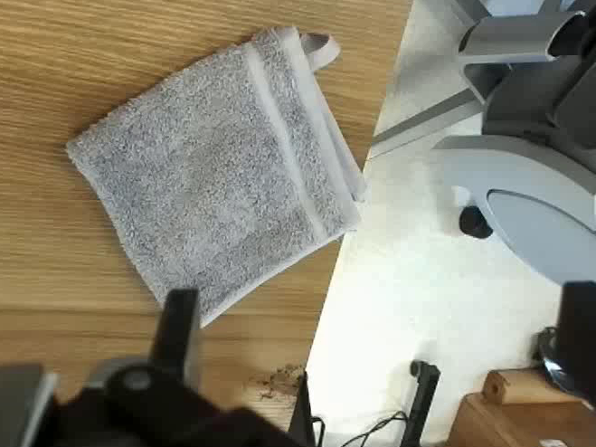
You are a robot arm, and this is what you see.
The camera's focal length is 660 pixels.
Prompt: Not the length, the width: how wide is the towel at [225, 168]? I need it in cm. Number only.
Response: 17.3

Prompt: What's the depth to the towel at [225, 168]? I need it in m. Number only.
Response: 0.462

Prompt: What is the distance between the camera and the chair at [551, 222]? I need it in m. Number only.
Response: 0.675

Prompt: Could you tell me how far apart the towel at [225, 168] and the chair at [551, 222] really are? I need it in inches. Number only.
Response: 15.0

